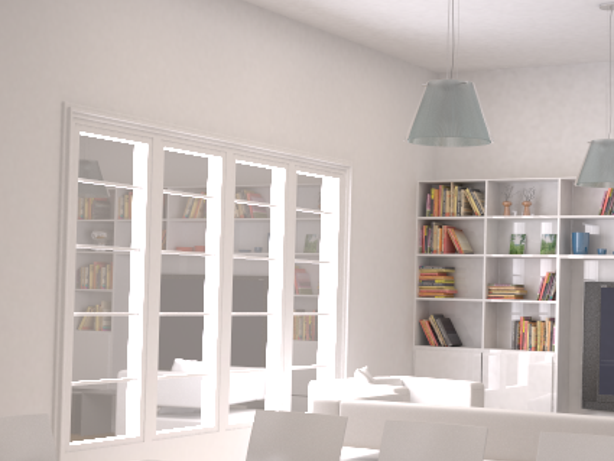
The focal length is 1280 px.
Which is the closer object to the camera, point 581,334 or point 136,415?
point 136,415

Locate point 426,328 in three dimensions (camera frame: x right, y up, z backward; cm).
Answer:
(106, -87, -1129)

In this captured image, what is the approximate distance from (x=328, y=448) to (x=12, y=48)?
10.1 feet

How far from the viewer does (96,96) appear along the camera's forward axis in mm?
7760

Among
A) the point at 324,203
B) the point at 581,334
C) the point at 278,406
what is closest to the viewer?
the point at 278,406

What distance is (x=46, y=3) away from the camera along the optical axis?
7.41 m

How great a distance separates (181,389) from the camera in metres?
8.53

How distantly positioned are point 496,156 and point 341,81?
1893 millimetres

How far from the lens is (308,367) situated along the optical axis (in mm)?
9873

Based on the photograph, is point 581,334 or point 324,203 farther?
point 581,334

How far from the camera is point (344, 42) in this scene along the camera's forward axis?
1028cm

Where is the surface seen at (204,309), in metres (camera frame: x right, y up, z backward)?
(-0.70, -0.54, -8.75)

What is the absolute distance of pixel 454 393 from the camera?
932 cm

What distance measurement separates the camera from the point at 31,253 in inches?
287

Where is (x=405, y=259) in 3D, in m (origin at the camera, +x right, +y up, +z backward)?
(0.86, -0.25, -11.17)

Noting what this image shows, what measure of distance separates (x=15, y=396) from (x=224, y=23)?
3.09m

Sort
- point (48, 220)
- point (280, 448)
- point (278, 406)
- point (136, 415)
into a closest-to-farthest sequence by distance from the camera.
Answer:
point (280, 448) → point (48, 220) → point (136, 415) → point (278, 406)

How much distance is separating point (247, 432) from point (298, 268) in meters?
1.38

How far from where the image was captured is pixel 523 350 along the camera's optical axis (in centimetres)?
1079

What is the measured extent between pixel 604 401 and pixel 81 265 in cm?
491

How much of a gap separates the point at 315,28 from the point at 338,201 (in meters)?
1.37

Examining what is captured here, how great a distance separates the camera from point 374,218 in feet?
35.1

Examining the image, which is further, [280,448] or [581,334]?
[581,334]
